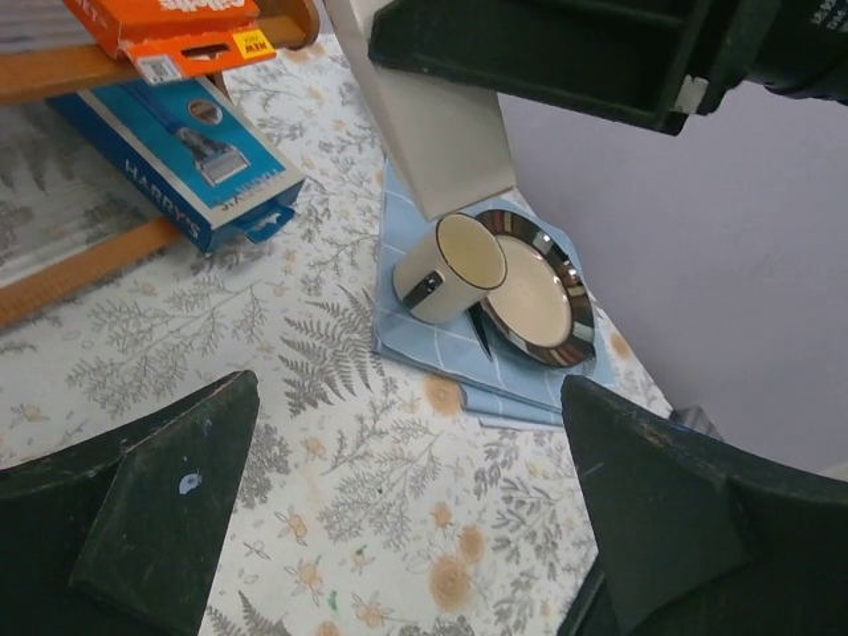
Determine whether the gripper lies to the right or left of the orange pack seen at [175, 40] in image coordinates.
Right.
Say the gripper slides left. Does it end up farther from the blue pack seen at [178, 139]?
Nope.
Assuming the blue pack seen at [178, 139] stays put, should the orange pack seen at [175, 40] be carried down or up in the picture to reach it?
Down.
